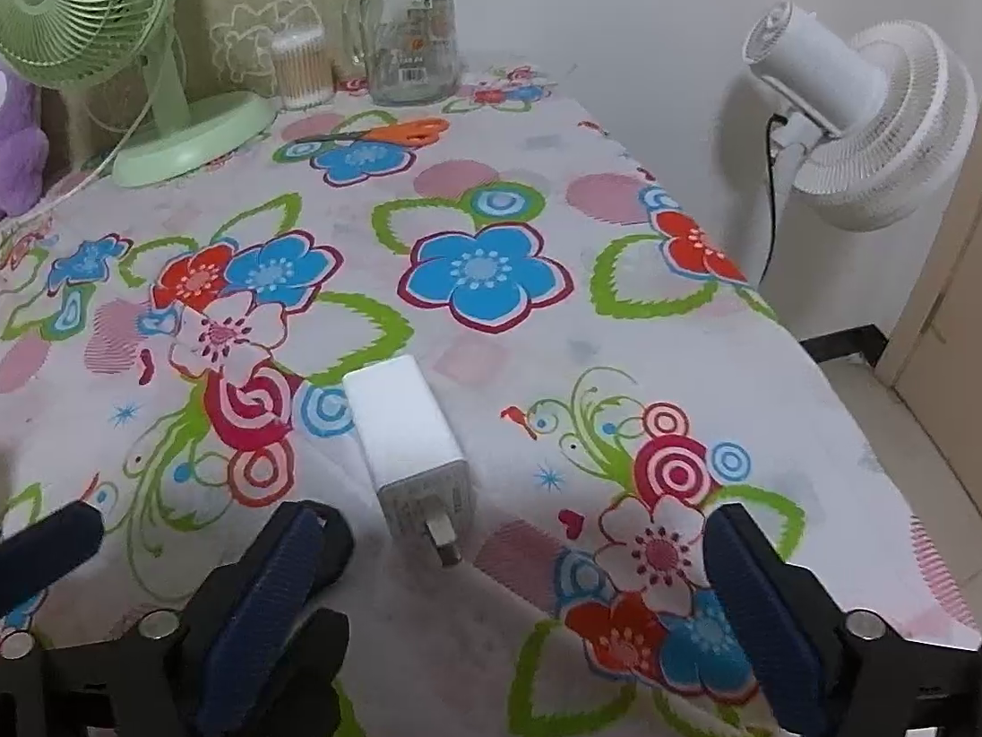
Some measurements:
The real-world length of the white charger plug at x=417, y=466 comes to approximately 2.5 in.
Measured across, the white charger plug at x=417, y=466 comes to 1.0 in.
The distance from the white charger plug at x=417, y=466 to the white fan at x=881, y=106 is 23.8 in.
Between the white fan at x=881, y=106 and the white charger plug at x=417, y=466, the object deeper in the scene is the white fan.
